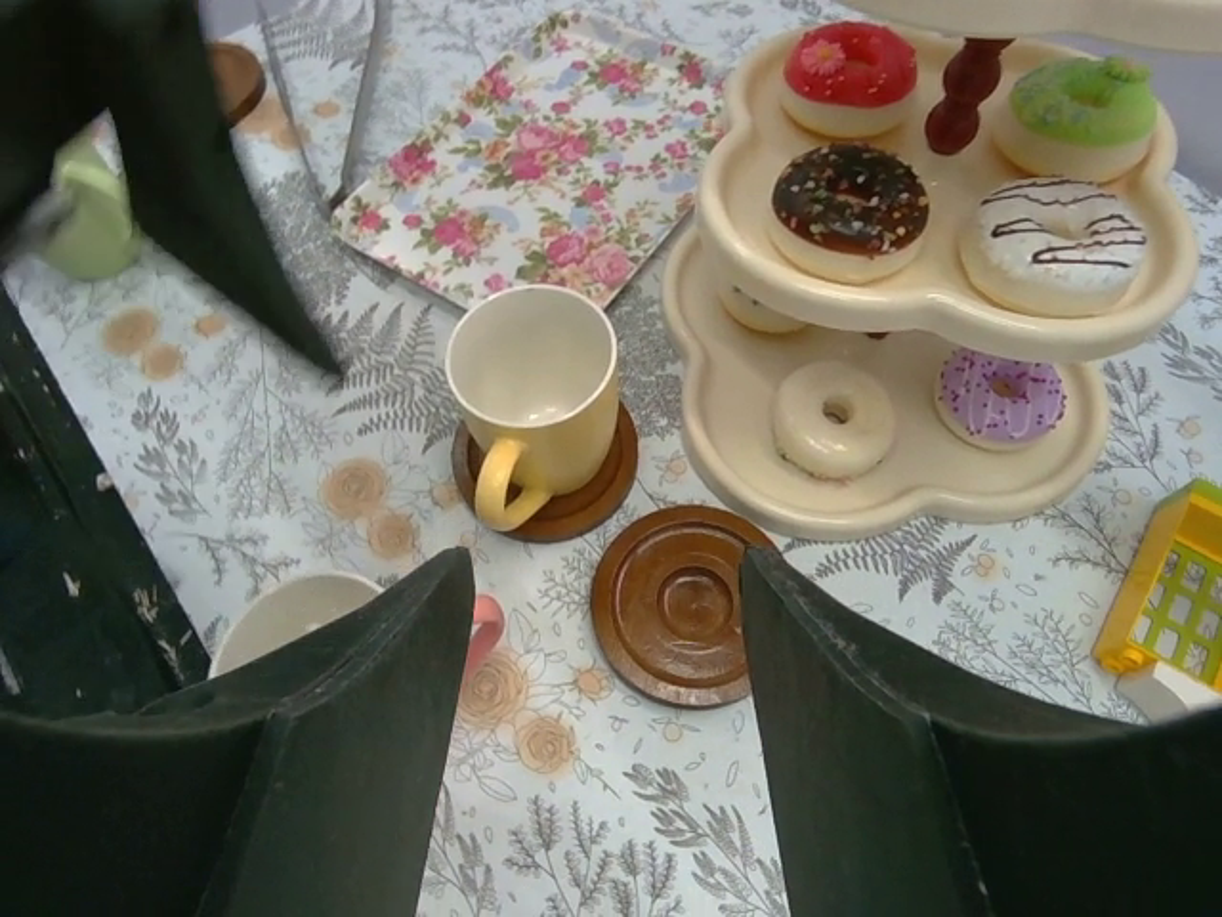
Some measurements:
Where along the depth axis is the pale donut located at (833, 415), counting from the camera?
a) 44.3 cm b) 21.5 cm c) 188.5 cm d) 91.4 cm
a)
Where along the depth axis is the yellow cup located at (531, 354), counting from the camera?
a) 39.4 cm b) 171.1 cm c) 82.1 cm
a)
Where along the depth axis is the round brown saucer located at (663, 597), counting from the camera?
a) 40.2 cm b) 59.2 cm c) 87.1 cm
a)
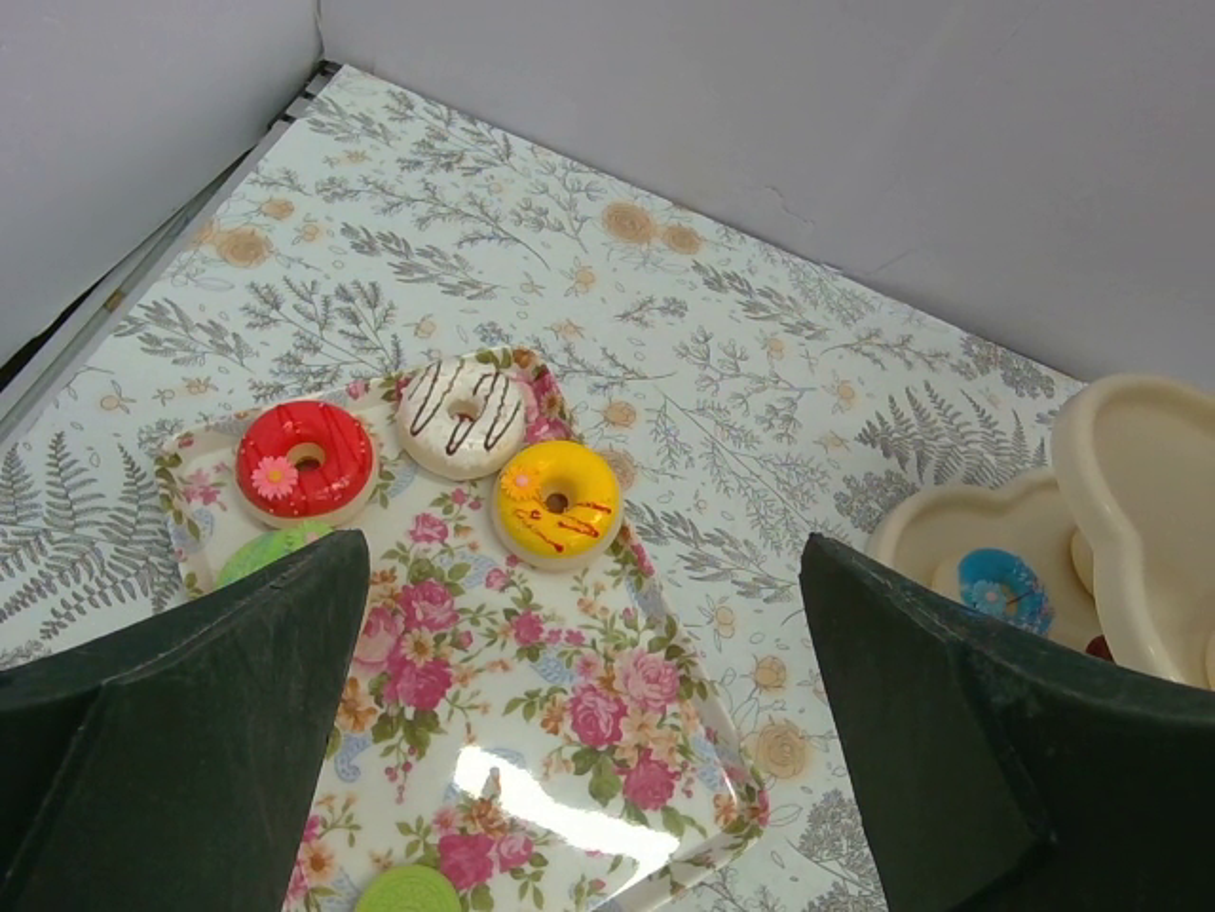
Where along the depth axis is the red donut located at (306, 456), counting from the camera?
a) 25.4 cm b) 37.2 cm
b)
Where along the depth axis is the yellow donut located at (559, 508), counting from the camera?
a) 22.2 cm b) 12.4 cm c) 39.6 cm d) 70.6 cm
c)
Where along the depth axis is the white donut located at (462, 417), counting from the camera?
a) 17.9 cm b) 26.9 cm c) 61.0 cm d) 40.5 cm
d)
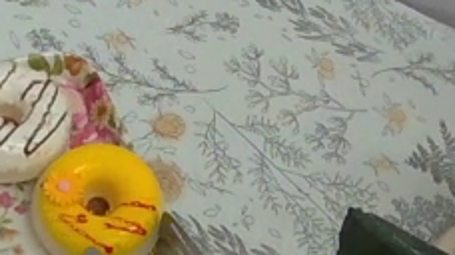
Where along the depth axis is the yellow donut located at (98, 198), counting from the camera?
a) 40.5 cm b) 116.5 cm c) 197.4 cm d) 68.7 cm
a)
Where along the depth axis is the white donut located at (4, 116), counting from the camera?
a) 41.4 cm b) 13.8 cm c) 7.9 cm d) 23.9 cm
a)
